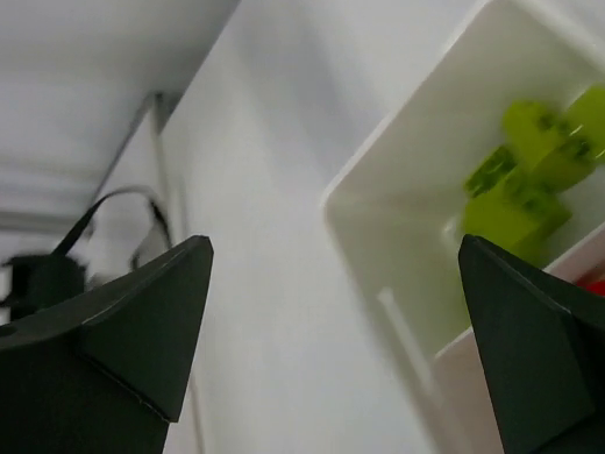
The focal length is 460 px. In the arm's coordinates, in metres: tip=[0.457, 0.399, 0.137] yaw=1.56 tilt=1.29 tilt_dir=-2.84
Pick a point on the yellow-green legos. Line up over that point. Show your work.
Yellow-green legos: at (533, 175)
Where the gripper would land: (527, 274)
Offset right in the picture ≈ 0.029 m
Offset up in the picture ≈ 0.038 m
Picture right, in the arm's axes = (cos(yaw), sin(yaw)) = (cos(1.56), sin(1.56)) = (0.011, 1.000)
Picture up, in the arm's axes = (-sin(yaw), cos(yaw)) = (-1.000, 0.011)
Move = offset right × picture right + offset up × picture up = 0.029 × (0.011, 1.000) + 0.038 × (-1.000, 0.011) = (-0.038, 0.029) m
Goal = tip + move = (0.457, 0.399) + (-0.038, 0.029) = (0.419, 0.428) m
Distance to move = √((-0.038)² + 0.029²) = 0.048 m
Already lined up (within 0.02 m)? 0.048 ≥ 0.02, so no
